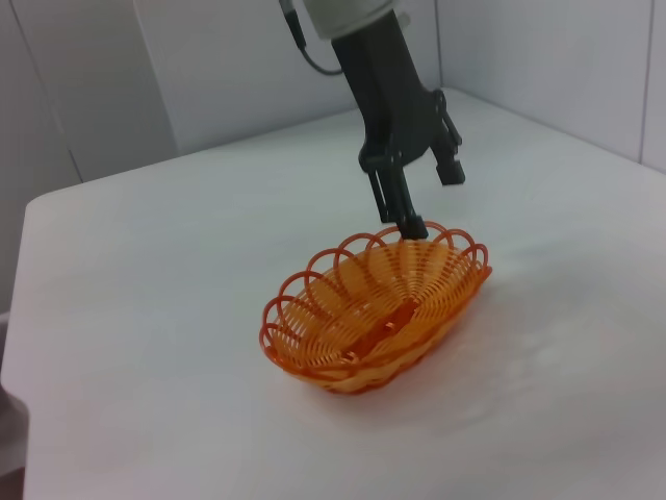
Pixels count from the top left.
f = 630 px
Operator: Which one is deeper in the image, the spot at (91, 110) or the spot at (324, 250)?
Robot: spot at (91, 110)
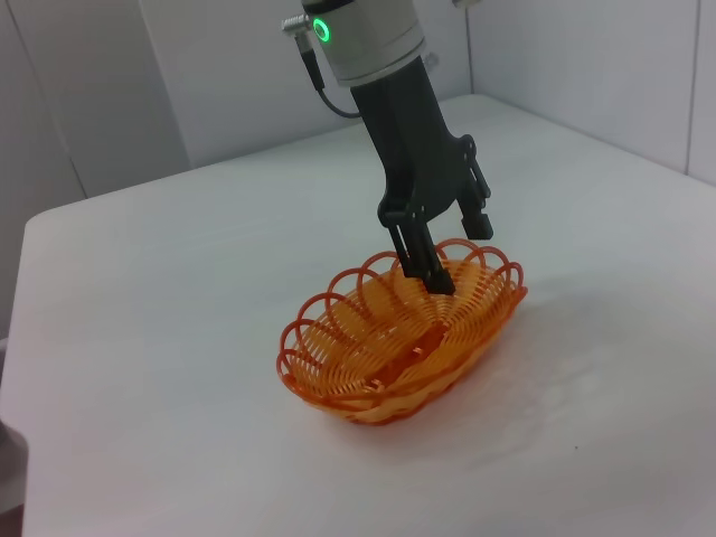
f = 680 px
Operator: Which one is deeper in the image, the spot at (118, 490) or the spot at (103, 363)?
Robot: spot at (103, 363)
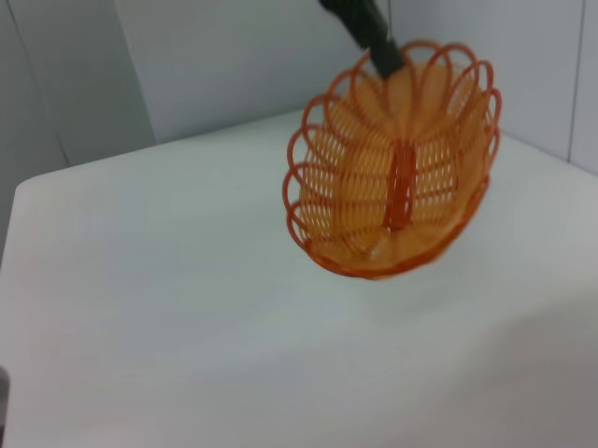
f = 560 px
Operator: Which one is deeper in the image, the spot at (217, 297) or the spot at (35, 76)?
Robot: spot at (35, 76)
